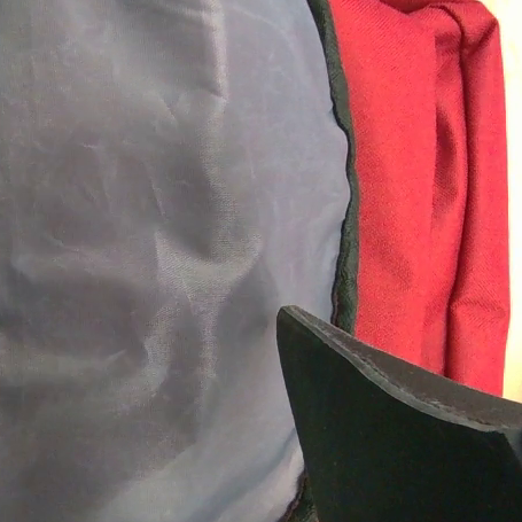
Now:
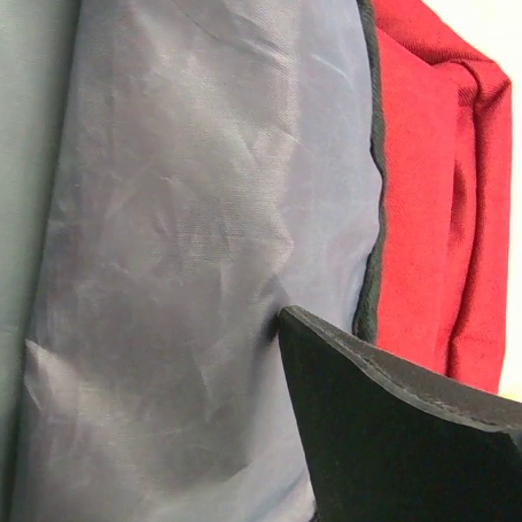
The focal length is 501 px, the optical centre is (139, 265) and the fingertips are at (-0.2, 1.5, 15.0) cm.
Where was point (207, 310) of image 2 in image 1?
[148, 281]
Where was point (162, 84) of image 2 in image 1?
[80, 52]
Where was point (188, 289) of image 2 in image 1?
[126, 260]
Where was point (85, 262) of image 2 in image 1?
[18, 236]
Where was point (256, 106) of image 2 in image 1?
[176, 66]
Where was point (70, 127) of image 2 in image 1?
out of view
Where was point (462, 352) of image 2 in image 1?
[462, 318]
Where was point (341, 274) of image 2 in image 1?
[306, 240]
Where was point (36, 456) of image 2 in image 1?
out of view
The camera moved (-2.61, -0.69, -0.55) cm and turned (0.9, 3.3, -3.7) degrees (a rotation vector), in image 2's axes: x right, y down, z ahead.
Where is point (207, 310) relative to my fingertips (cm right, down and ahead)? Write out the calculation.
In image 1: (148, 281)
Lens distortion: small
Corrected for the turn = (148, 281) rotated by (-0.9, -3.3, 3.7) degrees = (118, 289)
Parallax in x = 118 − 207 = -89 px
Pixels from centre = 118 − 139 = -21 px
Depth = (focal length × move right − pixels from centre × move ahead) ÷ parallax = (501 × (-2.61) − (-21) × (-0.55)) ÷ (-89) = (-1307.61 − 11.55) ÷ (-89) = -1319.16 ÷ (-89) = 14.8 cm
Right of the camera = (x − centre x) × depth ÷ focal length = (207 − 139) × 14.8 ÷ 501 = 2.0 cm
Down from the camera = (y − centre y) × depth ÷ focal length = (310 − 265) × 14.8 ÷ 501 = 1.3 cm
From the fingertips = (right, down, depth) − fingertips = (2.0, 1.3, 14.8) − (-0.2, 1.5, 15.0) = (2.2, -0.2, -0.2) cm
Would the fingertips close on that exact spot? maybe
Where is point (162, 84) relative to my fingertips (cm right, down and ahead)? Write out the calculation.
In image 1: (80, 52)
Lens distortion: small
Corrected for the turn = (80, 52) rotated by (-0.9, -3.3, 3.7) degrees = (65, 55)
Parallax in x = 65 − 162 = -97 px
Pixels from centre = 65 − 139 = -74 px
Depth = (focal length × move right − pixels from centre × move ahead) ÷ parallax = (501 × (-2.61) − (-74) × (-0.55)) ÷ (-97) = (-1307.61 − 40.7) ÷ (-97) = -1348.31 ÷ (-97) = 13.9 cm
Right of the camera = (x − centre x) × depth ÷ focal length = (162 − 139) × 13.9 ÷ 501 = 0.6 cm
Down from the camera = (y − centre y) × depth ÷ focal length = (84 − 265) × 13.9 ÷ 501 = -5.0 cm
From the fingertips = (right, down, depth) − fingertips = (0.6, -5.0, 13.9) − (-0.2, 1.5, 15.0) = (0.8, -6.5, -1.1) cm
Would the fingertips close on that exact spot? no
